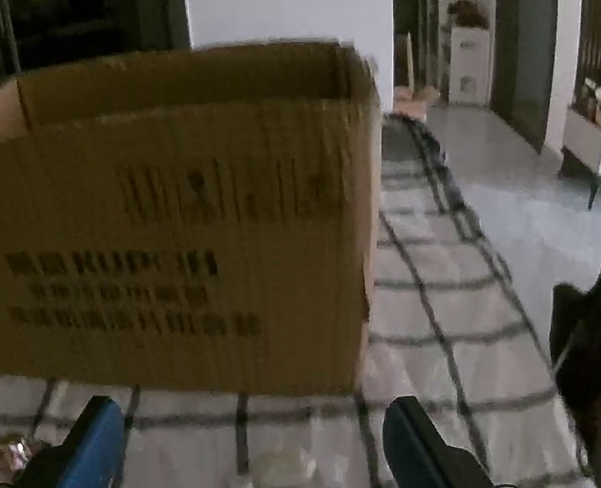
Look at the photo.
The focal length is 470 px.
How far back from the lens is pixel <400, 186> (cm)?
43.8 centimeters.

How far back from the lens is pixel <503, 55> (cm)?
297.1 centimeters.

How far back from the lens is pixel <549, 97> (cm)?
233.6 centimeters.

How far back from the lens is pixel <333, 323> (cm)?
20.1 centimeters.

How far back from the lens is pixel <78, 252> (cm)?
18.4 centimeters.

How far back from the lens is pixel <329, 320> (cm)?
20.0 centimeters.

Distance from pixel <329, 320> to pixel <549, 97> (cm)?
271.4 centimeters.

